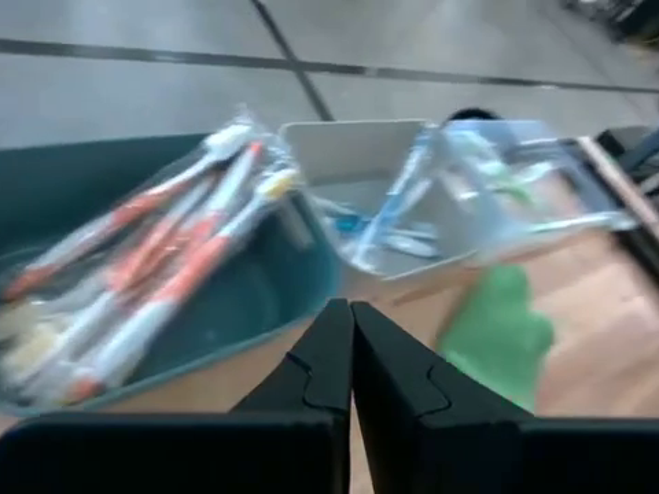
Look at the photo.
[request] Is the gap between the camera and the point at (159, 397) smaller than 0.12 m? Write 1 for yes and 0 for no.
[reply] 0
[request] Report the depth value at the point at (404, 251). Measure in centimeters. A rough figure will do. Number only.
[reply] 43
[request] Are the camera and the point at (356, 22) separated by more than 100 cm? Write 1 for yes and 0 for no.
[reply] 1
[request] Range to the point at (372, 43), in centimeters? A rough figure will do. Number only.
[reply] 264
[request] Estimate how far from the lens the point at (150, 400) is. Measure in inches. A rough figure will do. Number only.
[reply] 10
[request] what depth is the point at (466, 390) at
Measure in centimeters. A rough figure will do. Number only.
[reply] 6
